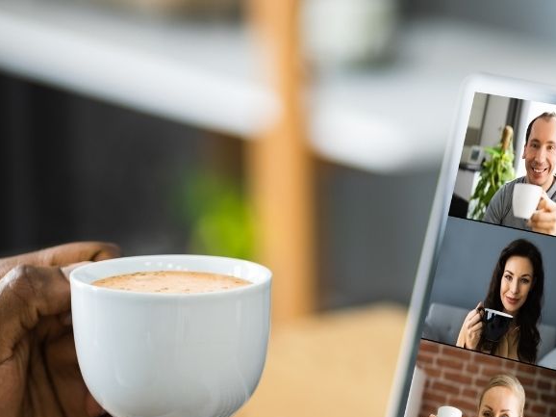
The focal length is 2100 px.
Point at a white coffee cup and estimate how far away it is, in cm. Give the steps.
Location: (171, 341)
Edges: (75, 341), (266, 341)
Apparent size = 266 - 75 = 191 px
Actual size ≈ 8.8 cm
Distance from the camera = focal length · actual size / apparent size = 2100 · 8.8 / 191 = 96.8 cm
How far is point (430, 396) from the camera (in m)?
1.083
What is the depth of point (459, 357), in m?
1.076
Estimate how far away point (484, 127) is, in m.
1.081
